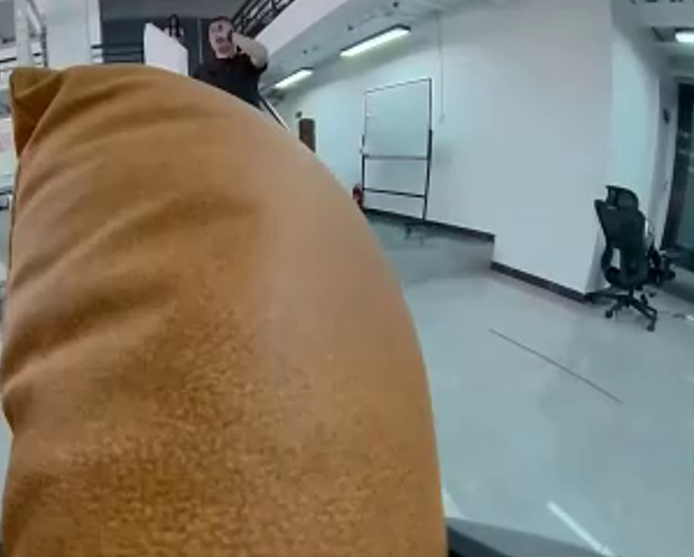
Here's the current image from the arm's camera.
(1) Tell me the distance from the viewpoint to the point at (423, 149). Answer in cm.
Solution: 410.3 cm
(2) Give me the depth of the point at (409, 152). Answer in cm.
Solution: 427.6 cm
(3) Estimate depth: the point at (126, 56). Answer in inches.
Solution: 199.6 in
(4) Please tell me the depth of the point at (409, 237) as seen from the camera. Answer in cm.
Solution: 360.2 cm
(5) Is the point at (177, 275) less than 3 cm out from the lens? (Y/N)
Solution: N
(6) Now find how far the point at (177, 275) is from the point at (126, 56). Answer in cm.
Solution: 739.2 cm
